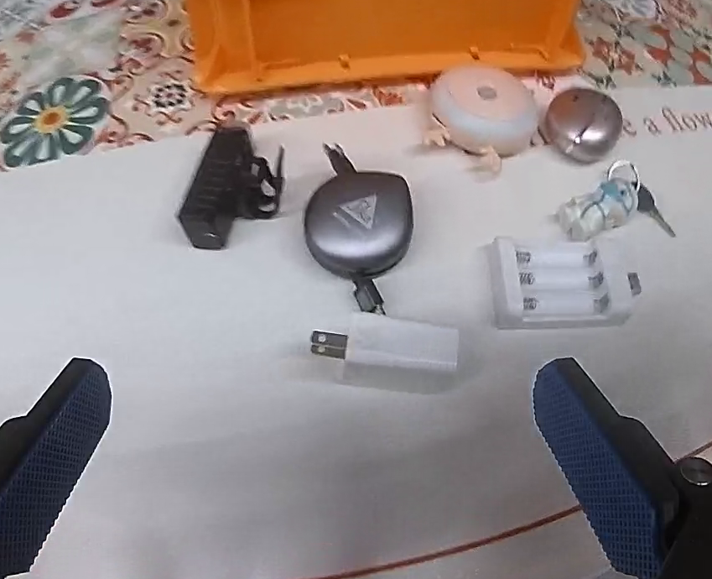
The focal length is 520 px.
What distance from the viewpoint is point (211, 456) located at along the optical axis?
0.216 meters

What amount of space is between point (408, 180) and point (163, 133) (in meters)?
0.160

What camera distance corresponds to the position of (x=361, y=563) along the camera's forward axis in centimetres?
19.7

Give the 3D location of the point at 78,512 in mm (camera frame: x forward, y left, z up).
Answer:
(196, 123, -107)

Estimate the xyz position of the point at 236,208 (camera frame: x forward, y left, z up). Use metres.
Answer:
(0.265, 0.063, 0.042)

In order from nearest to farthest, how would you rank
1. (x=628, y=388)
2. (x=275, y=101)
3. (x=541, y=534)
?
(x=541, y=534) < (x=628, y=388) < (x=275, y=101)

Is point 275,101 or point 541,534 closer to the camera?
point 541,534

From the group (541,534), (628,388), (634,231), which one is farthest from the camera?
(634,231)

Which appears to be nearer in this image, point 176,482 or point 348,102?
point 176,482

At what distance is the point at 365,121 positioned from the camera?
0.316 meters

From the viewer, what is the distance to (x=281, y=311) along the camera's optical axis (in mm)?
251

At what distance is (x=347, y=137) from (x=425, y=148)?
0.049m

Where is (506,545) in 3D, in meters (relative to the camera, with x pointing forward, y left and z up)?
(0.201, -0.067, -0.114)

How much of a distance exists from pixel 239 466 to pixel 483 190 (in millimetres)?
200

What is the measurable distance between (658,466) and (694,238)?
0.276 meters

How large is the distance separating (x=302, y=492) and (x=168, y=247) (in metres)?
0.146

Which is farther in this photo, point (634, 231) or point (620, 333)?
point (634, 231)

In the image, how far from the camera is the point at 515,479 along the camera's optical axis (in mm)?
217

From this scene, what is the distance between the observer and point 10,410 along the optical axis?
0.214 meters

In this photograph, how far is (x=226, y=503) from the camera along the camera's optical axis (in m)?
0.206

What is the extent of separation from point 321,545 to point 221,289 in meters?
0.133

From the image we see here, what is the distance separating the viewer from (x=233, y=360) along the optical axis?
238mm

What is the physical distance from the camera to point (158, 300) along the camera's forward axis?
0.820 ft
